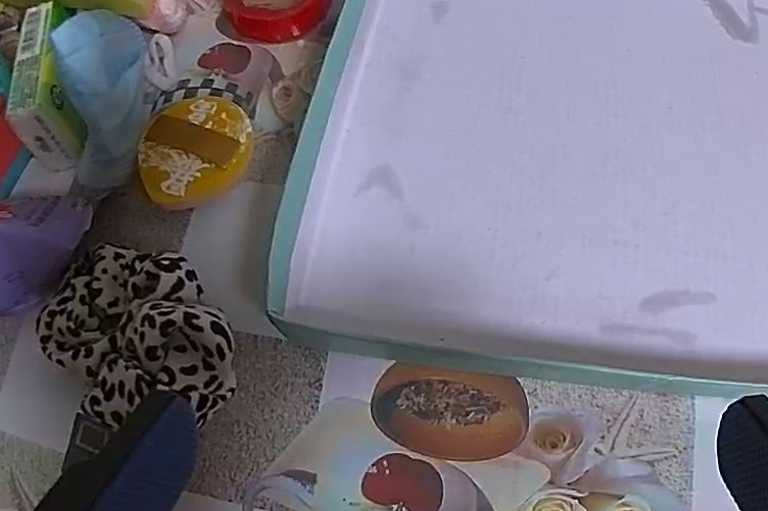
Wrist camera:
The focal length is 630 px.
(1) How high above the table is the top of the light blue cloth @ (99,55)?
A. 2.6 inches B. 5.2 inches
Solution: A.
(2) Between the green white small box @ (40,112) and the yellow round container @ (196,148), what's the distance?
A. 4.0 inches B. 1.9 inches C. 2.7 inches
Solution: C.
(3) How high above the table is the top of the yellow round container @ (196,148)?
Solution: 0.6 inches.
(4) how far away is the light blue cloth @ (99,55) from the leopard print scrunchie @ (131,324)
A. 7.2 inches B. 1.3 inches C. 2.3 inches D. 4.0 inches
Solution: D.
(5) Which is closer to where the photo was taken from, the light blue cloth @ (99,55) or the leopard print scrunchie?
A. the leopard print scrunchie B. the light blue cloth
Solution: A.
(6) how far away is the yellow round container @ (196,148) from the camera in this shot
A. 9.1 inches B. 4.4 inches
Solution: A.
